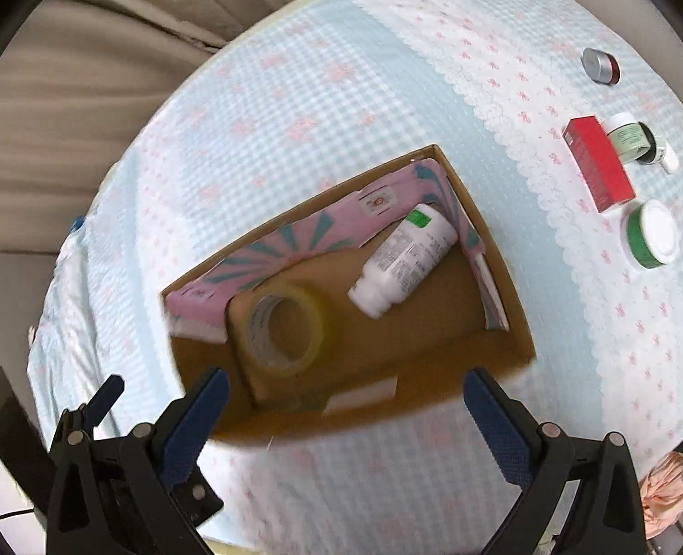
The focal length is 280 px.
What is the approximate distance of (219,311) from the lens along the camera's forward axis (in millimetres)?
324

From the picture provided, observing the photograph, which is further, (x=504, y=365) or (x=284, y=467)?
(x=284, y=467)

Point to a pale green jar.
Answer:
(630,138)

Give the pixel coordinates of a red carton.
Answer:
[598, 163]

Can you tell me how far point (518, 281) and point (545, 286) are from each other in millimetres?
30

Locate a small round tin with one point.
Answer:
[600, 66]

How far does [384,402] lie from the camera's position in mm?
186

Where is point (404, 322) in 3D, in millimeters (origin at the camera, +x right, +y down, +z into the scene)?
(61, 42, 258)

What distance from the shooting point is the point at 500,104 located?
232 mm

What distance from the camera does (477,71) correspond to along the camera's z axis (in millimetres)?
240

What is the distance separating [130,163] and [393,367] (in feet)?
2.422

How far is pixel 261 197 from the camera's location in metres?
0.332

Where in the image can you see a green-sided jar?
(650,233)

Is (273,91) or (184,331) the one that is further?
(273,91)

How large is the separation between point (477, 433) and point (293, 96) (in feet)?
1.559

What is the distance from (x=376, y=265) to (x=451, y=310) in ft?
0.277

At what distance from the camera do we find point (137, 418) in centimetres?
42.2

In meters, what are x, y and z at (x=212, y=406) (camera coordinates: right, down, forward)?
(-0.050, 0.049, 0.090)

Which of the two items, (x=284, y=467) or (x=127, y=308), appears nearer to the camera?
(x=284, y=467)

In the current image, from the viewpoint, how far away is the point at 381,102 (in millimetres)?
284

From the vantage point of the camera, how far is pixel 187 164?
401 millimetres
